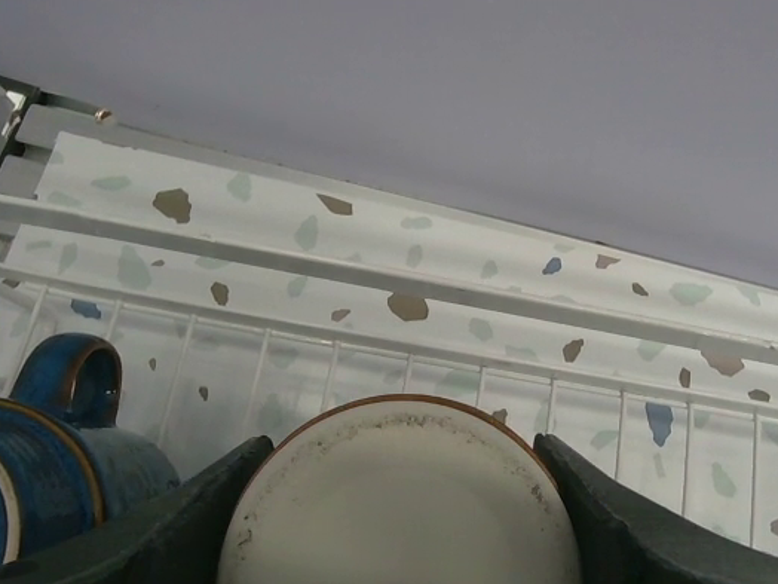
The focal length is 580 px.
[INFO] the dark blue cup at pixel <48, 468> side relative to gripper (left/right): Left.
